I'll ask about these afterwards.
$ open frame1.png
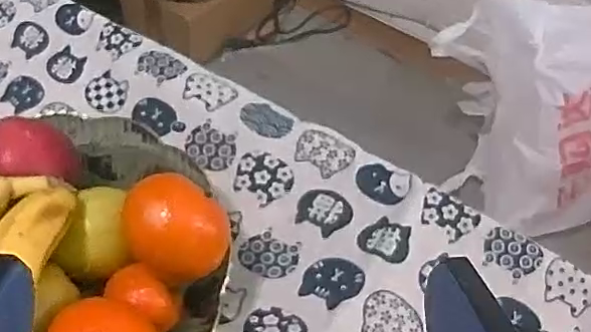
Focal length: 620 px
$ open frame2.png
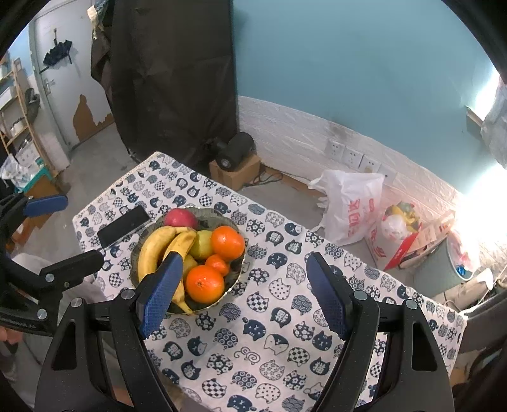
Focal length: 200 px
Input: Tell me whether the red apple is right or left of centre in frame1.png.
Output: Left.
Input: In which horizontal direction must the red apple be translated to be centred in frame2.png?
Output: Right.
